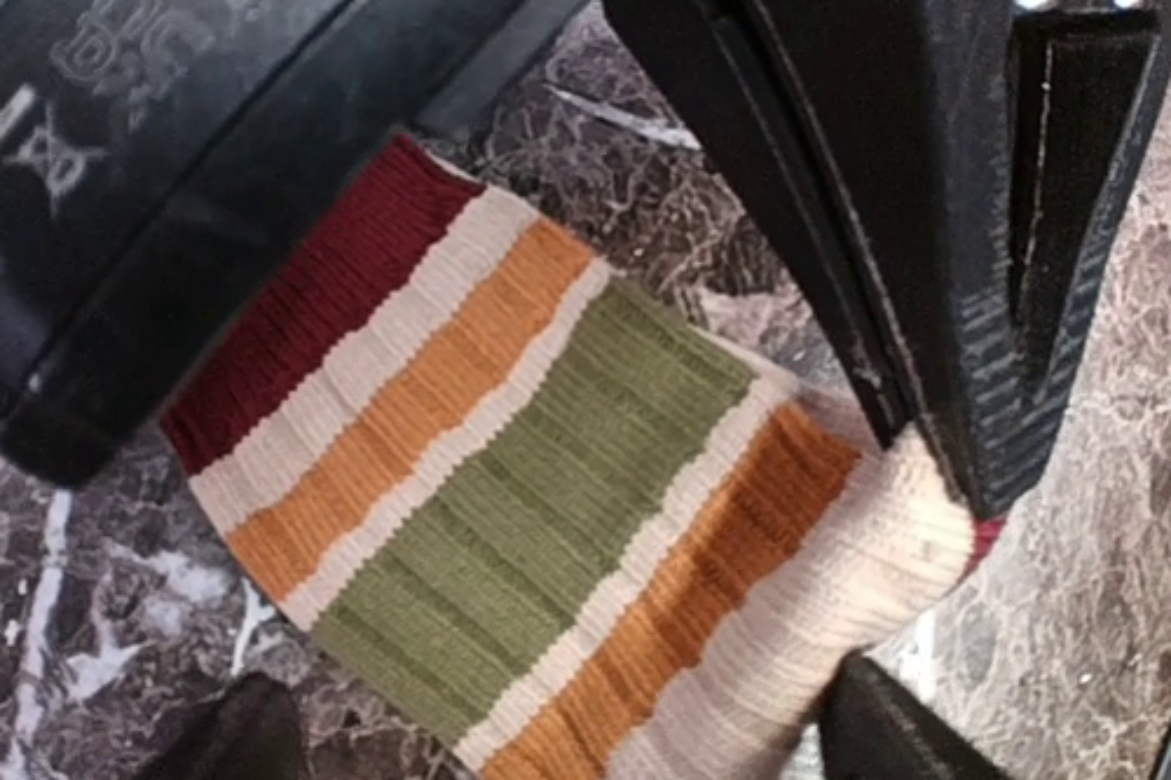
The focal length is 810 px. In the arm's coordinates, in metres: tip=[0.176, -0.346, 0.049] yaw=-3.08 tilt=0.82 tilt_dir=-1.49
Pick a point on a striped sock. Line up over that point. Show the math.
Striped sock: at (565, 518)
Spot straight below the gripper: (561, 687)
Offset right in the picture ≈ 0.002 m
Offset up in the picture ≈ 0.027 m
Picture right, in the arm's axes = (cos(yaw), sin(yaw)) = (cos(-3.08), sin(-3.08)) = (-0.998, -0.062)
Picture up, in the arm's axes = (-sin(yaw), cos(yaw)) = (0.062, -0.998)
Move = offset right * picture right + offset up * picture up = 0.002 * (-0.998, -0.062) + 0.027 * (0.062, -0.998) = (0.000, -0.027) m
Goal = tip + move = (0.176, -0.346) + (0.000, -0.027) = (0.176, -0.373) m
Distance to move = sqrt(0.000^2 + (-0.027)^2) = 0.027 m
Lined up before the move (within 0.02 m)? 0.027 >= 0.02, so no
